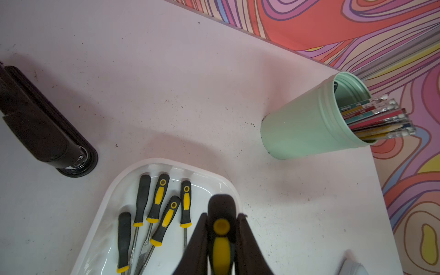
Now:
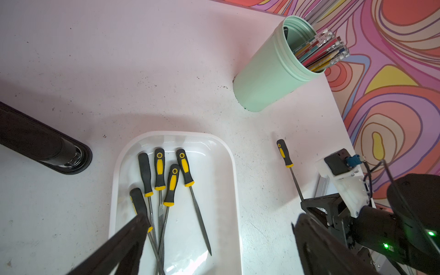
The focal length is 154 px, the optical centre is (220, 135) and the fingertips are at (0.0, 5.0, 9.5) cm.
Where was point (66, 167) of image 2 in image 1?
[68, 169]
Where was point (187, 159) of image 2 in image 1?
[191, 194]
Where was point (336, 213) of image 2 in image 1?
out of view
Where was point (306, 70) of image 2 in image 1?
[352, 135]
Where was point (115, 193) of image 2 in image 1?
[100, 213]
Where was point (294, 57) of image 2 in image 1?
[341, 117]
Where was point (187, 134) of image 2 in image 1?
[196, 170]
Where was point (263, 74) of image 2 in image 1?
[298, 124]
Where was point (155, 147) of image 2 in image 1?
[161, 172]
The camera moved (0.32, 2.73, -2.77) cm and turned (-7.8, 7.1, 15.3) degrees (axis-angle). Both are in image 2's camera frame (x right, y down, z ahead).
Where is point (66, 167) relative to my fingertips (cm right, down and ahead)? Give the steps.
In image 1: (68, 169)
Lens distortion: small
Without the rotation = (68, 169) rotated by (7.8, -7.1, -15.3) degrees = (47, 196)
Parallax in y = 196 - 167 = 29 px
Pixels from centre = 196 - 135 = 61 px
Depth = (focal length × move down - pixels from centre × move ahead) / parallax = (154 × 2.73 - 61 × (-2.77)) / 29 = (420.42 - (-168.97)) / 29 = 589.39 / 29 = 20.3 cm
Right of the camera ≈ -20.4 cm
Down from the camera ≈ 4.0 cm
Offset = (right, down, depth) - fingertips = (-20.4, 4.0, 20.3) - (0.0, 5.0, 9.5) = (-20.4, -1.0, 10.8) cm
Is that point where the fingertips would close? no
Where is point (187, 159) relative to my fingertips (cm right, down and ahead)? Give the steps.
In image 1: (191, 194)
Lens distortion: small
Without the rotation = (191, 194) rotated by (7.8, -7.1, -15.3) degrees = (186, 180)
Parallax in y = 180 - 159 = 21 px
Pixels from centre = 180 - 135 = 45 px
Depth = (focal length × move down - pixels from centre × move ahead) / parallax = (154 × 2.73 - 45 × (-2.77)) / 21 = (420.42 - (-124.65)) / 21 = 545.07 / 21 = 26.0 cm
Right of the camera ≈ -5.7 cm
Down from the camera ≈ 3.8 cm
Offset = (right, down, depth) - fingertips = (-5.7, 3.8, 26.0) - (0.0, 5.0, 9.5) = (-5.7, -1.2, 16.5) cm
Is that point where the fingertips would close? no
